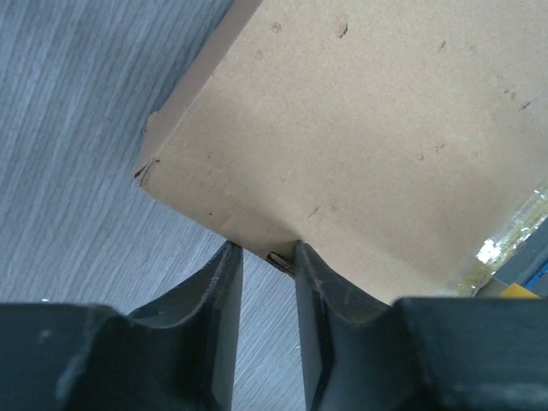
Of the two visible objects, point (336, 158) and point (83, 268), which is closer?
point (336, 158)

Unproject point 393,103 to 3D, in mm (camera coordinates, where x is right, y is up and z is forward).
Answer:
(44, 39, 126)

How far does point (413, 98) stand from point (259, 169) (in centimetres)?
6.4

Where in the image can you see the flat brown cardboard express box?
(360, 128)

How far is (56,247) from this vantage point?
0.183 meters

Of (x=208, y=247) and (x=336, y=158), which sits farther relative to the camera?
(x=208, y=247)

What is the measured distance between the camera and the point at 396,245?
15.8cm

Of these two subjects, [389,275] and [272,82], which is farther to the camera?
[389,275]

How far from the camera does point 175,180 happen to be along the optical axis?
0.119m

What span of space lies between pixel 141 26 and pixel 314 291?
138 millimetres

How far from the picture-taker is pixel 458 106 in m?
0.132

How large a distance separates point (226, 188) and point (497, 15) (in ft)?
0.388

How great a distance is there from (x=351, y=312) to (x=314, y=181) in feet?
0.219

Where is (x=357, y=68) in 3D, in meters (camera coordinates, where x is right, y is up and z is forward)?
(0.029, 0.048, 0.117)

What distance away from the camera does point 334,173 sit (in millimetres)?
132

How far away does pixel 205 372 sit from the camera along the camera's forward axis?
0.066 metres

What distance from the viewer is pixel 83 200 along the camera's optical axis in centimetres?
17.5

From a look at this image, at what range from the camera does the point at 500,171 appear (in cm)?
15.1
